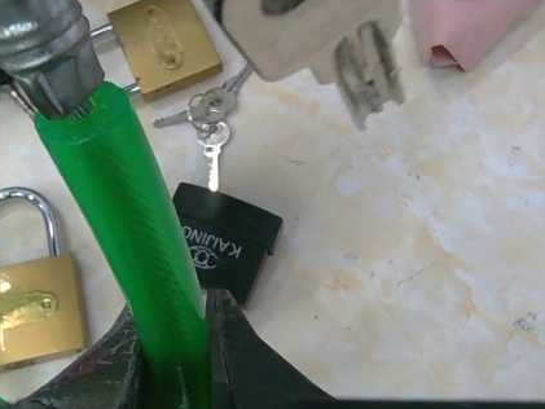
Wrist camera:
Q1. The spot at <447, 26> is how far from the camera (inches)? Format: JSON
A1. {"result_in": 12.2}

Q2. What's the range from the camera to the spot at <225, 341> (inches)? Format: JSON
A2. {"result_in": 4.0}

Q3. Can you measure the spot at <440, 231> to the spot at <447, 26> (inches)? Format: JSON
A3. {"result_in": 4.3}

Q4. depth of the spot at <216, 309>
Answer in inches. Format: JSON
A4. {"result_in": 4.8}

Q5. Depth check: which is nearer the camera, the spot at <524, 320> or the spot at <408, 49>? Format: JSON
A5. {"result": "spot at <524, 320>"}

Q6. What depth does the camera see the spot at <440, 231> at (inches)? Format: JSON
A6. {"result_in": 11.8}

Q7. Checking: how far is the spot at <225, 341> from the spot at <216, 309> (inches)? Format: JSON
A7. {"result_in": 0.8}

